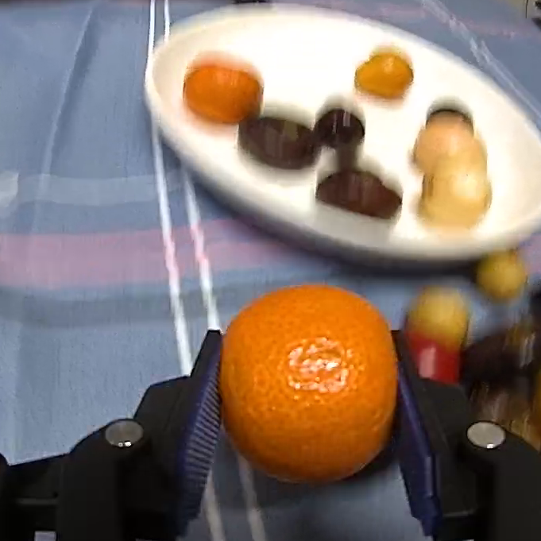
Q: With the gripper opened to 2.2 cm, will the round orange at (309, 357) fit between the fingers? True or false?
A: false
